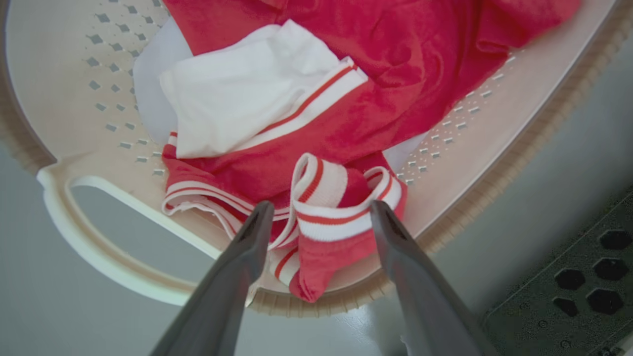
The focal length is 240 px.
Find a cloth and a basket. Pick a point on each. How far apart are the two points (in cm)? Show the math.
Cloth: pixel (255, 87), depth ≈ 16.6 cm
Basket: pixel (75, 137), depth ≈ 13.7 cm
Offset across the image ≈ 10.9 cm
Depth offset = 16.6 − 13.7 = 2.9 cm
Straight-line distance = √(offset across the image² + depth offset²) = √(10.9² + 2.9²) = 11.3 cm
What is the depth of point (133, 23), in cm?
16.1
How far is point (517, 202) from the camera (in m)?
0.29
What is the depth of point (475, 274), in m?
0.29
